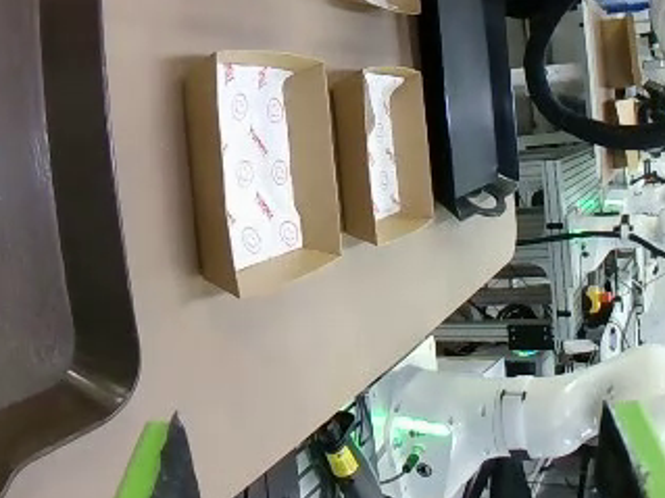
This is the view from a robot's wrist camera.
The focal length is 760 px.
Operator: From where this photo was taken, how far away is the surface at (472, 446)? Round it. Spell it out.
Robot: One hundred three centimetres.
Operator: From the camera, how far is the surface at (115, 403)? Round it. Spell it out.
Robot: Thirty-five centimetres.
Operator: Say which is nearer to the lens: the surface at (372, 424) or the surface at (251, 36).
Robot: The surface at (251, 36).
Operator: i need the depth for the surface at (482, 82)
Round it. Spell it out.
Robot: Ninety-four centimetres.
